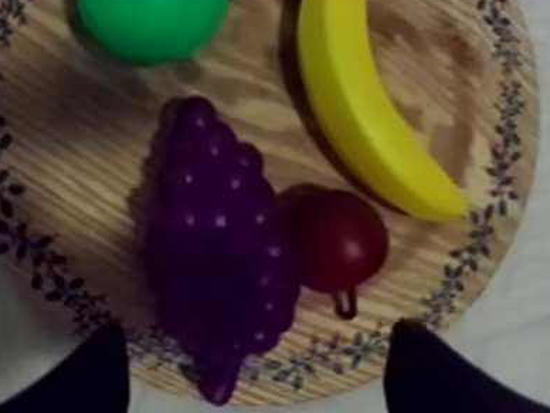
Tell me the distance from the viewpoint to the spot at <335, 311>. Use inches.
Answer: 11.4
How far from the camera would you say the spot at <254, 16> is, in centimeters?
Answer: 27.1
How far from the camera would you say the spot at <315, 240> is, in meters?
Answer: 0.249
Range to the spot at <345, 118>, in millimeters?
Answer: 253
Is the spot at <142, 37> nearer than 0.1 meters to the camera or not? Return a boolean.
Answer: false
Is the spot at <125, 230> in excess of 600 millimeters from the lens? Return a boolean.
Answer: false
